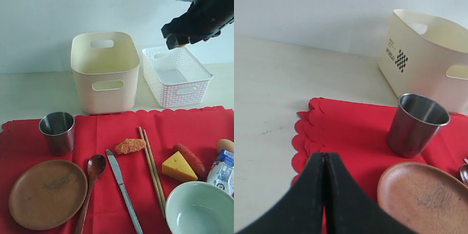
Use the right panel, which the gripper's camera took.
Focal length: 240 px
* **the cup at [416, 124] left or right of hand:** right
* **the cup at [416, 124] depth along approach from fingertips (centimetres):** 19.9
